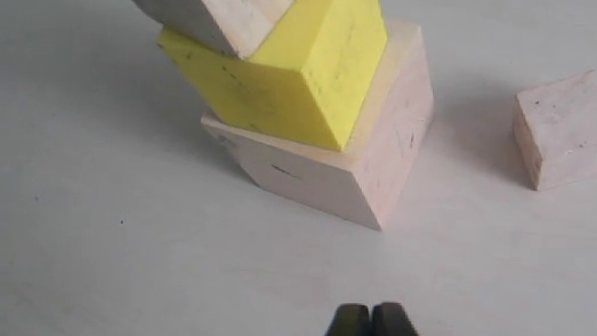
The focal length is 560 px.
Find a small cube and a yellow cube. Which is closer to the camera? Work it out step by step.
Small cube: pixel (569, 128), depth ≈ 26.4 cm
Yellow cube: pixel (300, 90), depth ≈ 19.7 cm
Comparison: 19.7 < 26.4
Answer: yellow cube
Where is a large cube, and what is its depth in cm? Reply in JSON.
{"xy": [356, 183], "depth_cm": 24.8}
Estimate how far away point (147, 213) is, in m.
0.34
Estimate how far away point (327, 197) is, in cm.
28.7
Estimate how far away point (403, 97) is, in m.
0.27
